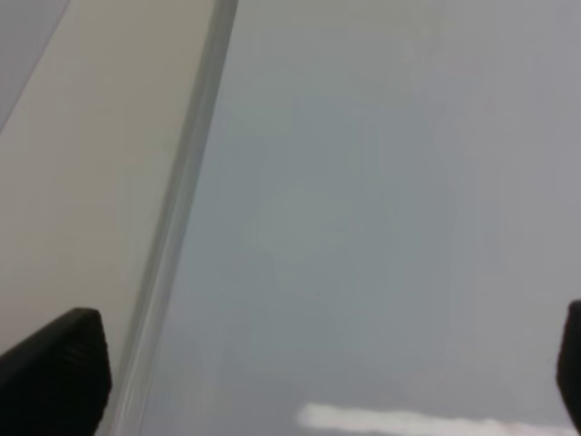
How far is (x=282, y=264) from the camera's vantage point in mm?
412

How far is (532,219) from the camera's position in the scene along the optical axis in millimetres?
416

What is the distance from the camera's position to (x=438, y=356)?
0.373 metres

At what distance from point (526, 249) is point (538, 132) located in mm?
107

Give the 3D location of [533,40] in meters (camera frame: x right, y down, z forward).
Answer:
(0.213, -0.162, 0.497)

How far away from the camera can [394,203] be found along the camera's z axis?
0.430 metres

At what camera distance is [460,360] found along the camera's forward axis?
1.218 feet

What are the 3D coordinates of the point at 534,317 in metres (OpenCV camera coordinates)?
(0.164, 0.066, 0.382)

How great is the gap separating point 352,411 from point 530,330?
0.134m

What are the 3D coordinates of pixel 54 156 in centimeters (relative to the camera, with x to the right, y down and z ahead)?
(-20.7, -5.5, 47.6)

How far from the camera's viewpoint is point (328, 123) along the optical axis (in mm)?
470

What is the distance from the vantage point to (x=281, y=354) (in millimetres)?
382

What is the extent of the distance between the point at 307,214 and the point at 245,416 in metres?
0.155

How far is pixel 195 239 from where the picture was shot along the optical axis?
0.427 meters

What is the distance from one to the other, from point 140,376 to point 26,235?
15.4 centimetres

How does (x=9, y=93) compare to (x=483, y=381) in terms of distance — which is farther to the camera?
(x=9, y=93)

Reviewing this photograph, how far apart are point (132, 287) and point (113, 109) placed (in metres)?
0.175

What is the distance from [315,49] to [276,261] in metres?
0.214

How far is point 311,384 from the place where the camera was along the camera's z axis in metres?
0.371
